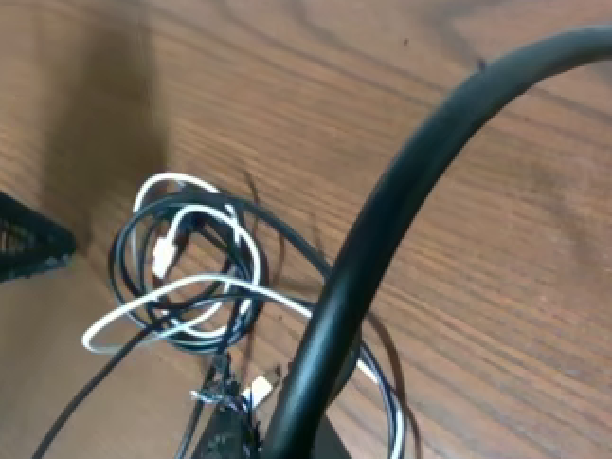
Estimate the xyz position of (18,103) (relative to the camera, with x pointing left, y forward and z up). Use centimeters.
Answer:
(26.7, 54.7, 11.7)

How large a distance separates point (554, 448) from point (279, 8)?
12.45 inches

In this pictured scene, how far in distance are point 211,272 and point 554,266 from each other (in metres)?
0.199

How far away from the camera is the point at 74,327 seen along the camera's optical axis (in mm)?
436

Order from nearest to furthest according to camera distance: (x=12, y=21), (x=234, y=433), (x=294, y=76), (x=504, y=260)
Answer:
(x=234, y=433), (x=504, y=260), (x=294, y=76), (x=12, y=21)

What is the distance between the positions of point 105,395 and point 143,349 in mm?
42

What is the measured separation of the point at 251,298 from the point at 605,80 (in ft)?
0.720

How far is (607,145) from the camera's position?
0.304m

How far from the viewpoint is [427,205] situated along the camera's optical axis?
337 mm

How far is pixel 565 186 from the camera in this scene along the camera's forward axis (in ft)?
1.009

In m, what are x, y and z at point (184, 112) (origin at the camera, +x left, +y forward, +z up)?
(0.089, 0.442, 0.085)

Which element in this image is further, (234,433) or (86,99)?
(86,99)

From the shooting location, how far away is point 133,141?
0.459m

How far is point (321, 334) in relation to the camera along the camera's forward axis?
0.078 metres

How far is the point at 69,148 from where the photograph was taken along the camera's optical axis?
1.621 feet

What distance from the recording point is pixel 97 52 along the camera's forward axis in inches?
20.13

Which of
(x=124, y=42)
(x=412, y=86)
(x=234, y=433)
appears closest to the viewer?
(x=234, y=433)

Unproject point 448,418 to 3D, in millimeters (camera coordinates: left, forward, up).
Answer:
(-68, 303, -91)

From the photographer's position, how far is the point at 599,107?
0.310 m

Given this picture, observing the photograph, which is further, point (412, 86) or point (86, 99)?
point (86, 99)

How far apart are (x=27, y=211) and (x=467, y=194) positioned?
0.250 metres

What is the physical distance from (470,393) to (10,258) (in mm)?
266

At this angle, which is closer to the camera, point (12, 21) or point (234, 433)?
point (234, 433)
